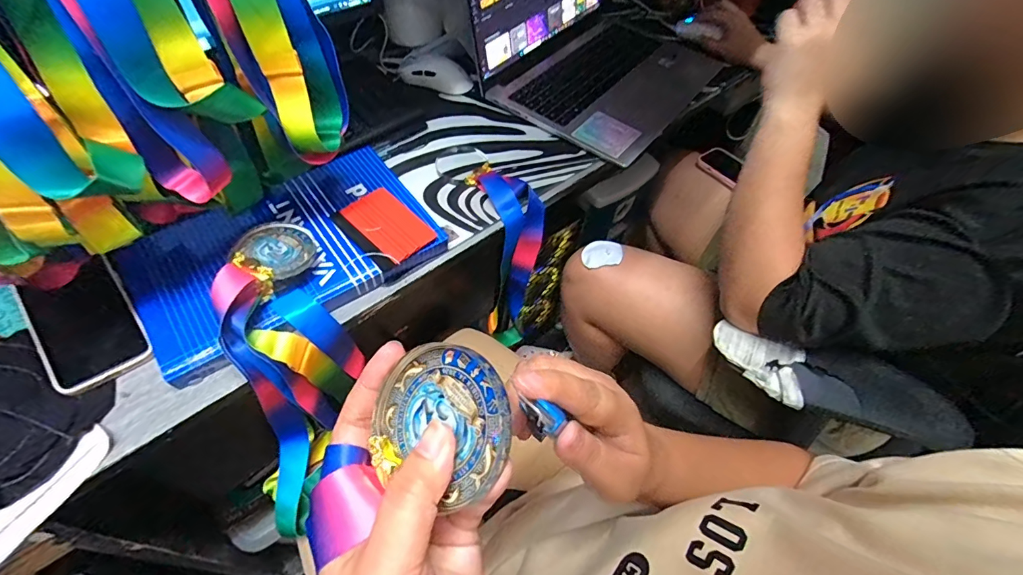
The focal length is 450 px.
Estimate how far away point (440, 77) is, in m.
0.678
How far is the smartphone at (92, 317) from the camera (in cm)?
41.4
